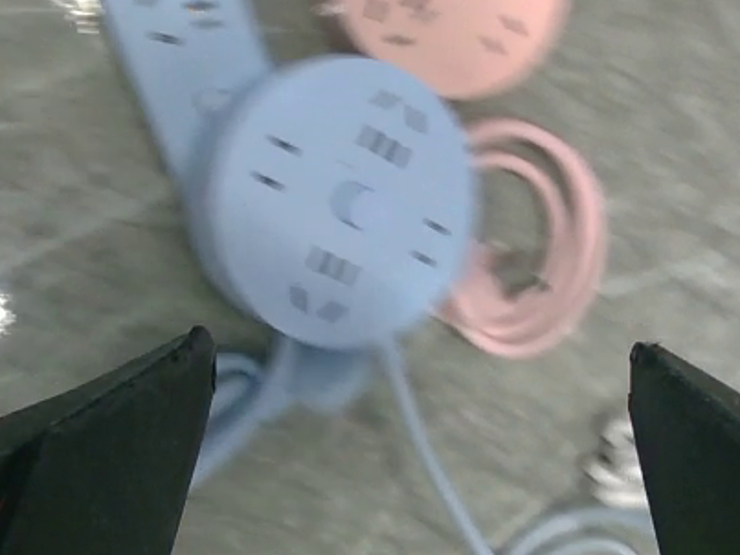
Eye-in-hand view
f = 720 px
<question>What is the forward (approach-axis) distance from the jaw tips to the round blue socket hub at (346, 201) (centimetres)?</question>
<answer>9.2 cm.</answer>
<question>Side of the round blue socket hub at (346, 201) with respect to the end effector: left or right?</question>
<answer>Left.</answer>
